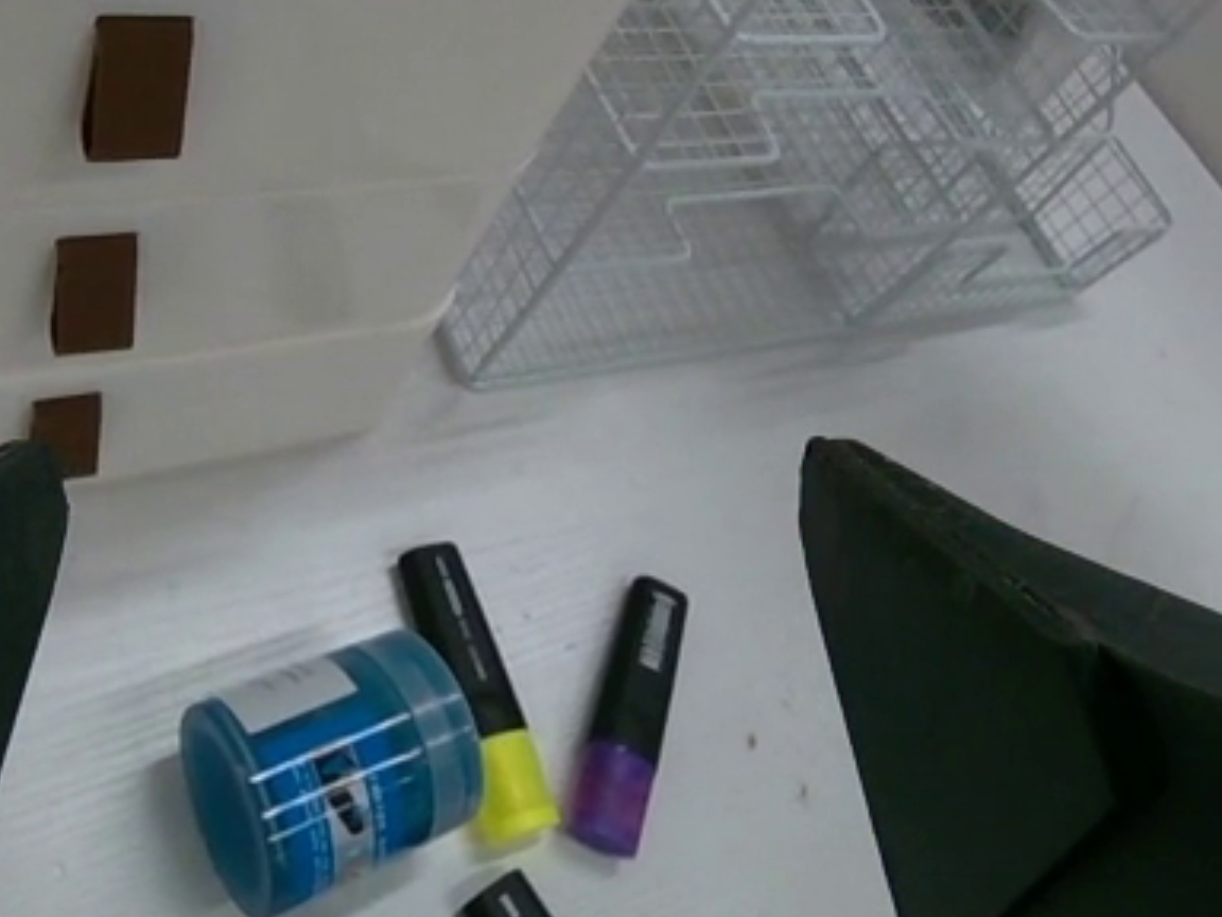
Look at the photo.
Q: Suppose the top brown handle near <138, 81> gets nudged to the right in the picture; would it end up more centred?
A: yes
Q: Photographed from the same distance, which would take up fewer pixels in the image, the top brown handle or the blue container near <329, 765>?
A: the top brown handle
